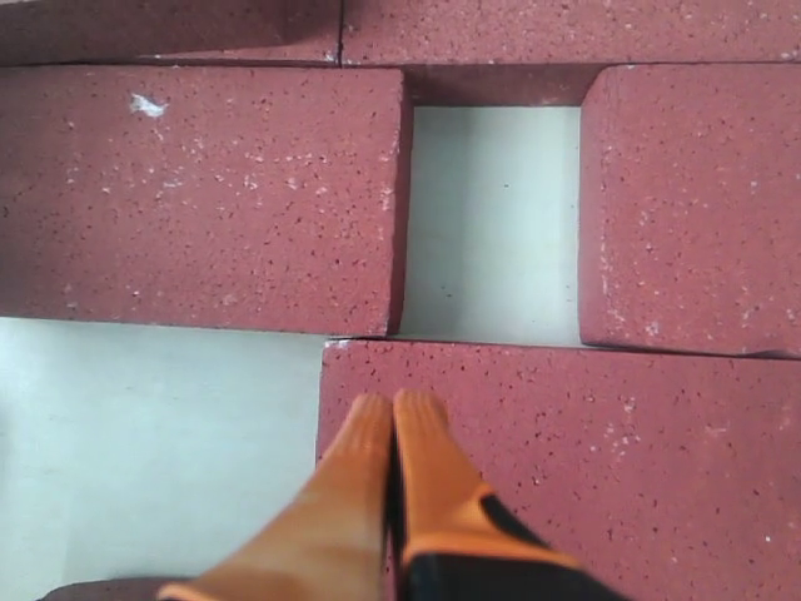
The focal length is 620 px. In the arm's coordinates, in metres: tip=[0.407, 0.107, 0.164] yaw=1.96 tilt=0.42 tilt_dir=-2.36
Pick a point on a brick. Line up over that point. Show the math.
Brick: at (227, 197)
Where the gripper would land: (446, 362)
Error right in the image ~ -0.098 m
Error up in the image ~ 0.069 m
Image right, in the arm's axes = (cos(yaw), sin(yaw)) = (cos(1.96), sin(1.96)) = (-0.379, 0.925)
Image up, in the arm's axes = (-sin(yaw), cos(yaw)) = (-0.925, -0.379)
Move = error right * image right + error up * image up = -0.098 * (-0.379, 0.925) + 0.069 * (-0.925, -0.379) = (-0.027, -0.117) m
New position = tip + move = (0.407, 0.107) + (-0.027, -0.117) = (0.380, -0.010) m
Distance to move = sqrt((-0.027)**2 + (-0.117)**2) = 0.120 m
Lined up to begin with (within 0.02 m)? 0.120 >= 0.02, so no
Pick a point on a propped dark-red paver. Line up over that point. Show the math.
Propped dark-red paver: at (652, 463)
Where the gripper would land: (446, 362)
Error right in the image ~ 0.080 m
Error up in the image ~ -0.036 m
Image right, in the arm's axes = (cos(yaw), sin(yaw)) = (cos(1.96), sin(1.96)) = (-0.379, 0.925)
Image up, in the arm's axes = (-sin(yaw), cos(yaw)) = (-0.925, -0.379)
Move = error right * image right + error up * image up = 0.080 * (-0.379, 0.925) + (-0.036) * (-0.925, -0.379) = (0.003, 0.088) m
New position = tip + move = (0.407, 0.107) + (0.003, 0.088) = (0.410, 0.195) m
Distance to move = sqrt(0.003**2 + 0.088**2) = 0.088 m
Lined up to begin with (within 0.02 m)? 0.088 >= 0.02, so no
